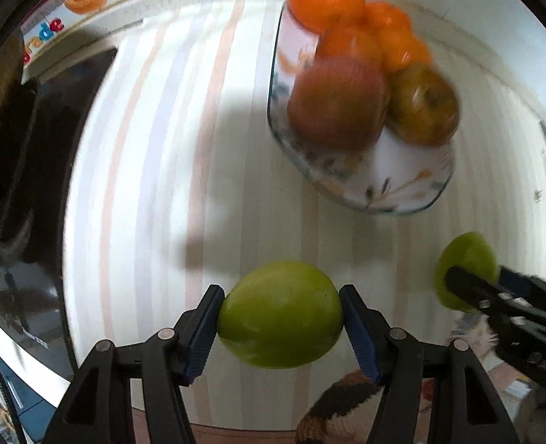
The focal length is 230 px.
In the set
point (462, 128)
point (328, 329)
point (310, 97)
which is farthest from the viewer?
point (462, 128)

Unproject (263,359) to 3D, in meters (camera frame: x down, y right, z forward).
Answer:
(0.058, -0.005, 0.085)

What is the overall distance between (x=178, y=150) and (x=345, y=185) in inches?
5.02

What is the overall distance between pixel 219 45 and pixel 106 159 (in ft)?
0.507

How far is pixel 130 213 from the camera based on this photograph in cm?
15.8

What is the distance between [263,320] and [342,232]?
0.098 m

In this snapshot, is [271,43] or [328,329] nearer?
[328,329]

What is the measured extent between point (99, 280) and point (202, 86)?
19.0 centimetres

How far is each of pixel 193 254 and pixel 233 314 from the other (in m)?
0.080

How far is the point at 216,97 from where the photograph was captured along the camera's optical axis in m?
0.169

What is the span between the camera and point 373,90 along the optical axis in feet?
0.354

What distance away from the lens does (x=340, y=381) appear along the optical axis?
14.6 cm

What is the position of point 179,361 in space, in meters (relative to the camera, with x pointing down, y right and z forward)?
(0.047, -0.032, 0.062)

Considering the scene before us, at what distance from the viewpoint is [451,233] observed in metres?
0.161

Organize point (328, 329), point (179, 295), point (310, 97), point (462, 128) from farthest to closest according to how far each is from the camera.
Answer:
point (462, 128) → point (179, 295) → point (310, 97) → point (328, 329)

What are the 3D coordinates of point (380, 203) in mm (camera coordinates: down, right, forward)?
(-12, 68, 135)

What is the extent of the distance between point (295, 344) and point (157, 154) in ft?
0.546

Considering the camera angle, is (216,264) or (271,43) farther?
(271,43)

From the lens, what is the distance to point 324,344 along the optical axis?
0.282ft

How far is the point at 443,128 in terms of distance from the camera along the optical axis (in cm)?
11.6

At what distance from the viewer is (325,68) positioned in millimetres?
107

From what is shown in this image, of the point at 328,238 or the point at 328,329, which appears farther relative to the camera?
the point at 328,238

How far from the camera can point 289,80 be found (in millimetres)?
158
